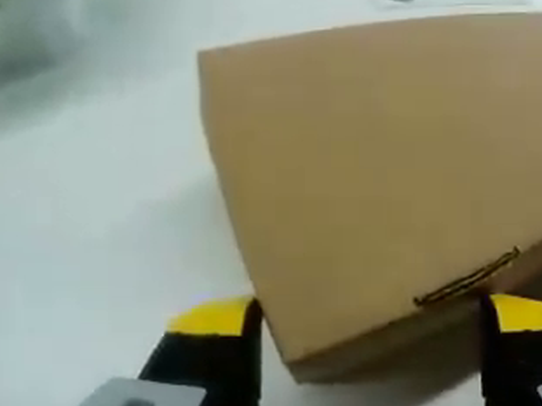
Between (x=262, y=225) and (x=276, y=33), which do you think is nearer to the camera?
(x=262, y=225)

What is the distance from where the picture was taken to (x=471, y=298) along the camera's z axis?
103mm

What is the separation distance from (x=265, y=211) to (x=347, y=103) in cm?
5.8

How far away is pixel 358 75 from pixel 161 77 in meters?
0.235

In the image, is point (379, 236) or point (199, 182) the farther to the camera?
point (199, 182)

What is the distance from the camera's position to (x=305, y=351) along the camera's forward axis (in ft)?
0.296

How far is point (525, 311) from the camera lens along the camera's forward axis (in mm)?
86

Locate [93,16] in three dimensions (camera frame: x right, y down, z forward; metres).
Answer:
(-0.275, -0.242, 0.439)

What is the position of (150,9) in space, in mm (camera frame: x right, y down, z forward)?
(-177, -242, 429)

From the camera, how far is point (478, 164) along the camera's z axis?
0.381 ft

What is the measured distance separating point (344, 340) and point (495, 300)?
5.0 cm

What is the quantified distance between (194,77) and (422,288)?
28.8 cm

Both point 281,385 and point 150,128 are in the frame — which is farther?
point 150,128

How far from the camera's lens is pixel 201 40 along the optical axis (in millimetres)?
361

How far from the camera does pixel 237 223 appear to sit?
11.6 cm

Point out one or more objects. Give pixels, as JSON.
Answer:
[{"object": "white counter", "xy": [28, 229]}]

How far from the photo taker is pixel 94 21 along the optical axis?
0.428m

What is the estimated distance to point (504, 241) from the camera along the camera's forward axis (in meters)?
0.098
